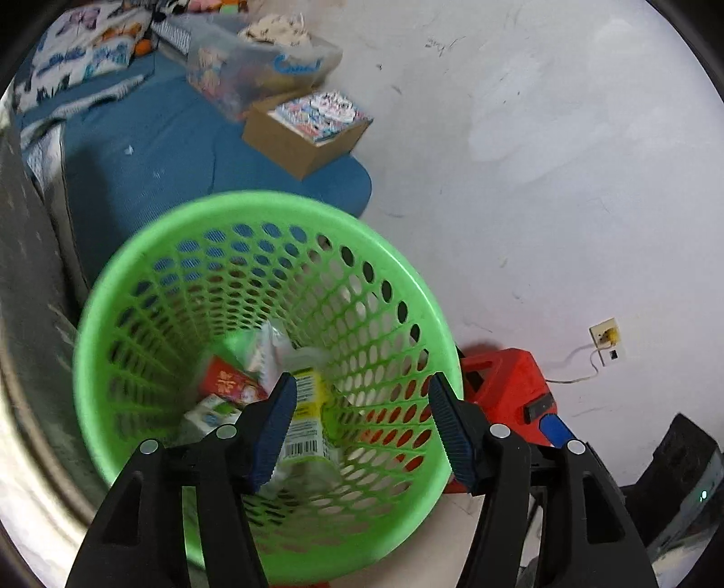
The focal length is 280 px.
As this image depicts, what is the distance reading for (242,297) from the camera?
284 mm

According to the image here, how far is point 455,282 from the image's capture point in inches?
31.62

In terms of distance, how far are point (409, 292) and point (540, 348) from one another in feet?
2.45

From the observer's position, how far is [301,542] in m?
0.14

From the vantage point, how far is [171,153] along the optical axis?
0.44 metres

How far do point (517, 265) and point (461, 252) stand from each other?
16.3 centimetres

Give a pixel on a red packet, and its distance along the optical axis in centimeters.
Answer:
(226, 380), 27.6 centimeters

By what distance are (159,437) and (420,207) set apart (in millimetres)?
758

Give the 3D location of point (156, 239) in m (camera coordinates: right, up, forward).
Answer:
(-0.129, 0.043, 0.137)

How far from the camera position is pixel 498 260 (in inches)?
26.87

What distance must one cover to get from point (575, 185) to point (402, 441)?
0.64 meters

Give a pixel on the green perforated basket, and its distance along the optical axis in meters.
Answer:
(136, 290), 0.137 meters

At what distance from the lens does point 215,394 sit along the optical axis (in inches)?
10.16

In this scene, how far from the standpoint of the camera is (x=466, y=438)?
7.4 cm

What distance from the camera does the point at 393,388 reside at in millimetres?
257

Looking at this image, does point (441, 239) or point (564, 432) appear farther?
point (441, 239)

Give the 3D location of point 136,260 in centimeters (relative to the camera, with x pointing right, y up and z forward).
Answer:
(-13.6, 2.9, 12.7)

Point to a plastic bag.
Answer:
(272, 348)

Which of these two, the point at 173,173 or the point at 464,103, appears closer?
the point at 173,173

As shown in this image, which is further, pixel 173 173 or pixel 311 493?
pixel 173 173

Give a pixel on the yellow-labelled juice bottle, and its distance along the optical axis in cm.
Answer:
(308,416), 23.9 cm

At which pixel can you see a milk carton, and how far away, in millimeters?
(204, 414), 213 millimeters
